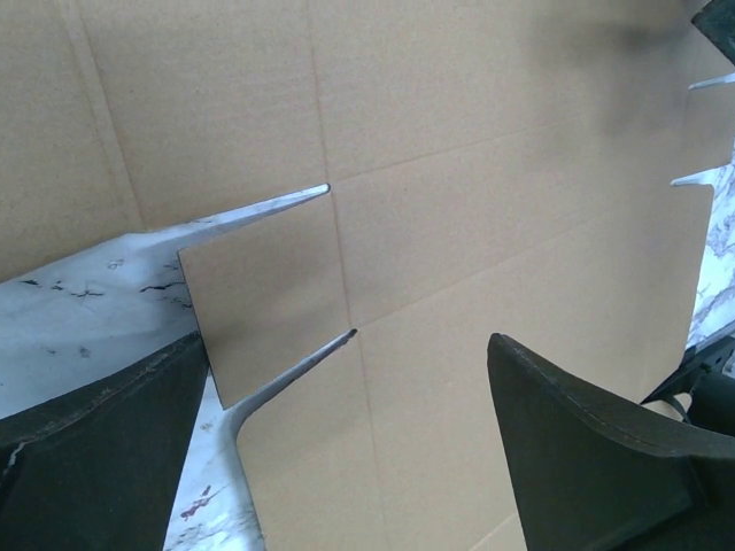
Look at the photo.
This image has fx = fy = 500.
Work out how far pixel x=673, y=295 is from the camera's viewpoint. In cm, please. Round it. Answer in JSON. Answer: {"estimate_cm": 37}
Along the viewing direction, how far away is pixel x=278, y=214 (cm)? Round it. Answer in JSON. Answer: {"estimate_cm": 16}
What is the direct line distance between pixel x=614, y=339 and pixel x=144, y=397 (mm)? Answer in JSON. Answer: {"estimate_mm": 317}
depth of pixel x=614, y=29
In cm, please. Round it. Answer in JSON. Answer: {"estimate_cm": 23}
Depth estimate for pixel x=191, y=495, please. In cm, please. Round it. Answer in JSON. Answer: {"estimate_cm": 18}
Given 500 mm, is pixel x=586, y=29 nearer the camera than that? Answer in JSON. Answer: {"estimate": true}
